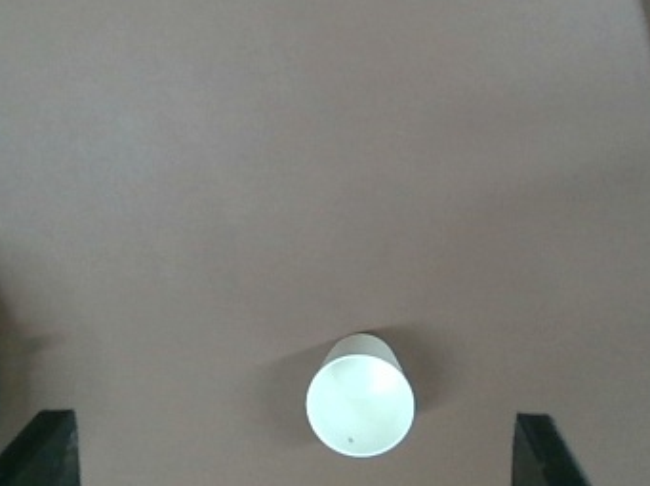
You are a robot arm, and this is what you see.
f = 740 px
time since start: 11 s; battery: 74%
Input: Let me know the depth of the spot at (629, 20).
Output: 56.9 cm.
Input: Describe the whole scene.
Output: A pale cup sits on a plain brownish-grey surface, with soft shadows beside it. Dark gripper fingers poke in at the bottom left and bottom right, and the rest of the surface is empty.
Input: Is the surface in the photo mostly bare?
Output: Yes, mostly bare.
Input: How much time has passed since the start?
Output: 11 seconds have passed since the start.
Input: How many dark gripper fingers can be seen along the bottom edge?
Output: There are two dark gripper fingers.
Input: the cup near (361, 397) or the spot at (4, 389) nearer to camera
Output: The cup near (361, 397).
